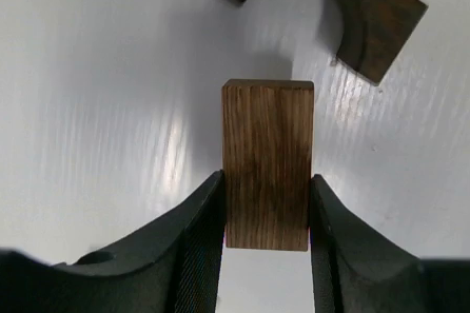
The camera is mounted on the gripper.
> How broad is the mid-brown block at (268, 115)? Roughly is fine. Say it as you would aloud.
three centimetres
> From end to end, how long is the mid-brown block at (268, 115)? Roughly is fine. Say it as you would aloud.
six centimetres
> In three-dimensional space, how far apart are the dark brown block at (380, 13) and the mid-brown block at (268, 115)? Roughly is fine. Say it as you would aloud.
five centimetres
